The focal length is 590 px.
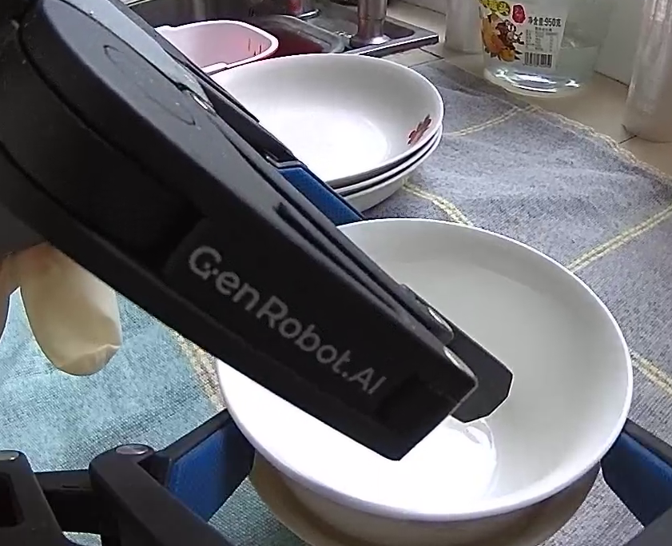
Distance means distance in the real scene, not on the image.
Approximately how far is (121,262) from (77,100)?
0.78 inches

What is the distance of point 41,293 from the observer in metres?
0.117

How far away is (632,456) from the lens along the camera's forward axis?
0.108m

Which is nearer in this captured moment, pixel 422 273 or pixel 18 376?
pixel 422 273

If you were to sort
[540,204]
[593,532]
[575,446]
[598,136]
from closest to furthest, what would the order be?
1. [575,446]
2. [593,532]
3. [540,204]
4. [598,136]

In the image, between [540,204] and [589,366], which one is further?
[540,204]

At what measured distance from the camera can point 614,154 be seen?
36.6 cm

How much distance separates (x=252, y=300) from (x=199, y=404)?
178 mm

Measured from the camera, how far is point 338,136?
37.2cm

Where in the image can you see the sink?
(226, 5)

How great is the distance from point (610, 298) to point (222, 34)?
0.534 m

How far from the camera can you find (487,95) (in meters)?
0.445

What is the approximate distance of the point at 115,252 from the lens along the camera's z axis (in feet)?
0.222

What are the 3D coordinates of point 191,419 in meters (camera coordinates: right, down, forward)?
(-0.061, 0.059, 0.236)

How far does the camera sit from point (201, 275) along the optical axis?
0.073 meters

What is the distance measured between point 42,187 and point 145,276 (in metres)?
0.017

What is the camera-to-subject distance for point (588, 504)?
7.41 inches

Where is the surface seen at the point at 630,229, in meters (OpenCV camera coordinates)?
(0.166, -0.025, 0.308)
